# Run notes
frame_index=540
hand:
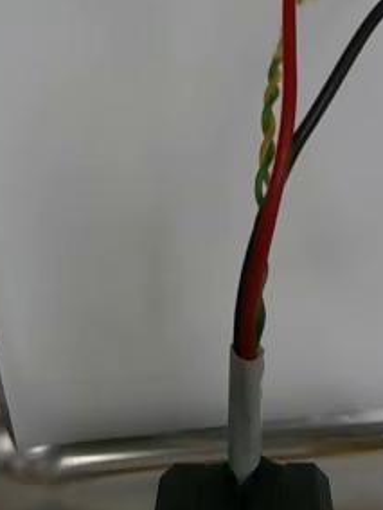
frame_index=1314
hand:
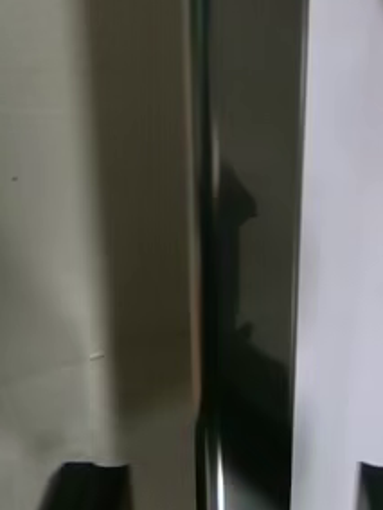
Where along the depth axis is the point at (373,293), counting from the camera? Estimated at 127 mm.
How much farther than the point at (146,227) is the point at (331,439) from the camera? Just about 35 mm.
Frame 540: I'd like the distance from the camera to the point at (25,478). Around 229 mm.
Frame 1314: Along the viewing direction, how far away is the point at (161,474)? Depth: 131 mm.
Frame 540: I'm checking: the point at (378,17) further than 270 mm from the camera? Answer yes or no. No
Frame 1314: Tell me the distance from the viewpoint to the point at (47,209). It's about 99 mm away.
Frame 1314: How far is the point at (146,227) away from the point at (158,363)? I get 25 mm.
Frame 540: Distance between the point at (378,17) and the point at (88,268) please It's about 105 mm.
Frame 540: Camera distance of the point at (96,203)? It's about 198 mm away.
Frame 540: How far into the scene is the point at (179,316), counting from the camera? Roughly 211 mm from the viewpoint.
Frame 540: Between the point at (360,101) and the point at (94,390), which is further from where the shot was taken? The point at (94,390) is the more distant one.
